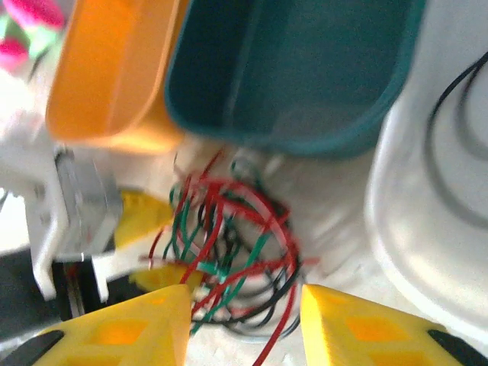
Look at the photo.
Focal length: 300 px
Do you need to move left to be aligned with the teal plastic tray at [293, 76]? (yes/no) No
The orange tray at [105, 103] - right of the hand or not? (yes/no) No
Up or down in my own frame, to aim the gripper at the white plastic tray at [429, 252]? Down
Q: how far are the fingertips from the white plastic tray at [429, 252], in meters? Roughly 0.134 meters
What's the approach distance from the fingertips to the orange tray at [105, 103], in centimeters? Roughly 28.9 centimeters
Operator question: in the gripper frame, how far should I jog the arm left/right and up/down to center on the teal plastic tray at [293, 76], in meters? 0.041 meters to the right / 0.047 meters up
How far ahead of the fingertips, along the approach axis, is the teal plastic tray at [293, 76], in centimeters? Roughly 18.9 centimeters
